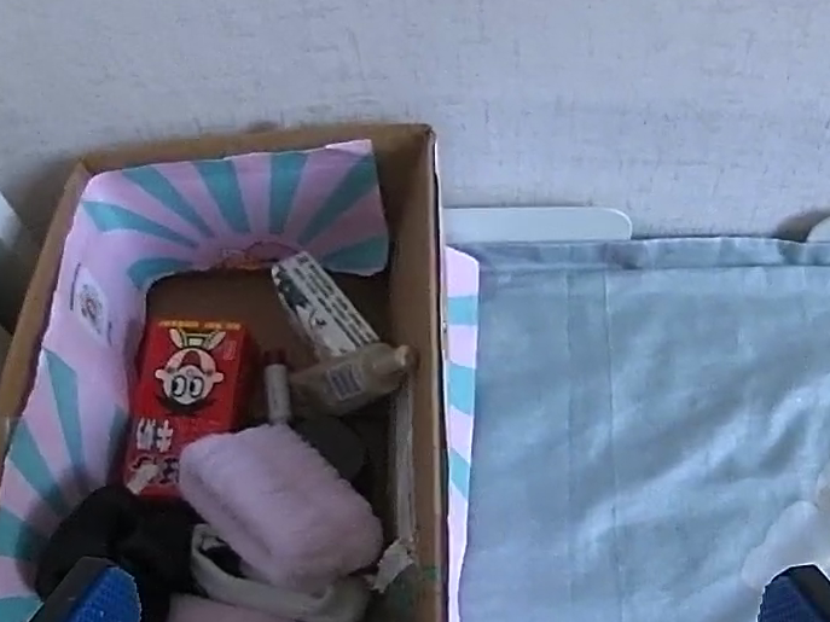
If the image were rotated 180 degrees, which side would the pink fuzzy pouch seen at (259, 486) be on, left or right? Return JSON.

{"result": "right"}

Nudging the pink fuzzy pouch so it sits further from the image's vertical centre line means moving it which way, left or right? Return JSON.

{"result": "left"}

